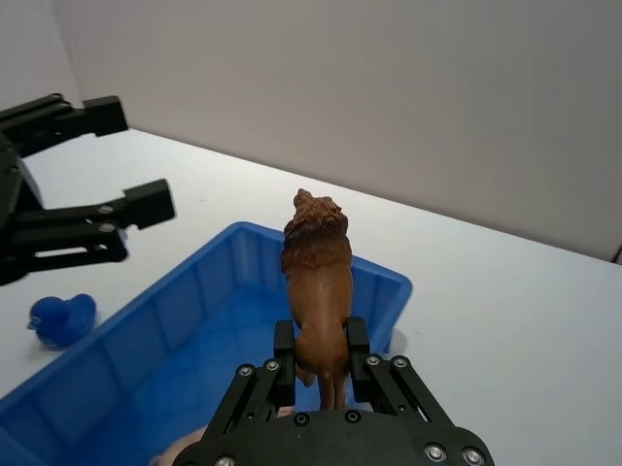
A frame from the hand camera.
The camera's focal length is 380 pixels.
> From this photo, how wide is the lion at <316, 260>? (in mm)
28 mm.
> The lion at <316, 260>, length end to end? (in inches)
3.1 in.
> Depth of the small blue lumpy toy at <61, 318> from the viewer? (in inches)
12.4 in.
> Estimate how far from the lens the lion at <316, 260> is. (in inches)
6.7 in.
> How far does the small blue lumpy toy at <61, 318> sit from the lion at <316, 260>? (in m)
0.262 m.
